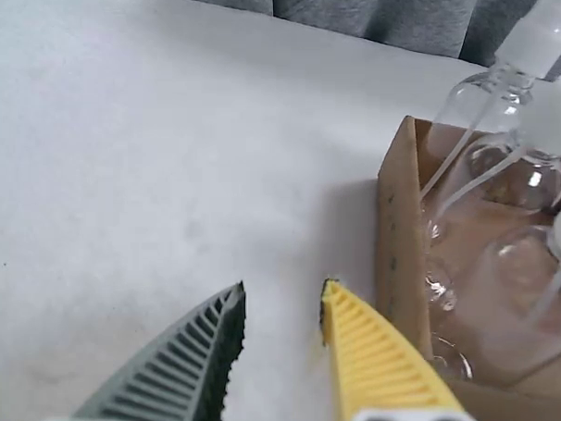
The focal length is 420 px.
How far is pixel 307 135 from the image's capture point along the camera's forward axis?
34.4 centimetres

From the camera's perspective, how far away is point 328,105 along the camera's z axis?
374 mm

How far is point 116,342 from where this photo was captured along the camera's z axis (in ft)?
0.676

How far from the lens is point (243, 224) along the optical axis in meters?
0.273

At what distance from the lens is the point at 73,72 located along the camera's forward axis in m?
0.329

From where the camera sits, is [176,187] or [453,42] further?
[453,42]

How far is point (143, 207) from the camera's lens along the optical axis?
264mm

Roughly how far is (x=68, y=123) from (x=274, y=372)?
222mm

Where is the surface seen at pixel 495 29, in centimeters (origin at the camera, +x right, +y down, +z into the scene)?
(23.3, -19.7, 46.1)

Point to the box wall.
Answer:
(396, 240)

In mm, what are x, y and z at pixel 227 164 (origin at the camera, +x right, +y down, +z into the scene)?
(-39, -34, 305)

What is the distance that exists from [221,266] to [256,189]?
70 millimetres

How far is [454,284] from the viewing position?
0.244m

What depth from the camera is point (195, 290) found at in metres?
0.235

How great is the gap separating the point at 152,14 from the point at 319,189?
9.77 inches

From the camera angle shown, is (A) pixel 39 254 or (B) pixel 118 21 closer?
(A) pixel 39 254

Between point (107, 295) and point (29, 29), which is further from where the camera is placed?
point (29, 29)

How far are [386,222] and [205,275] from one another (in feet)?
0.382
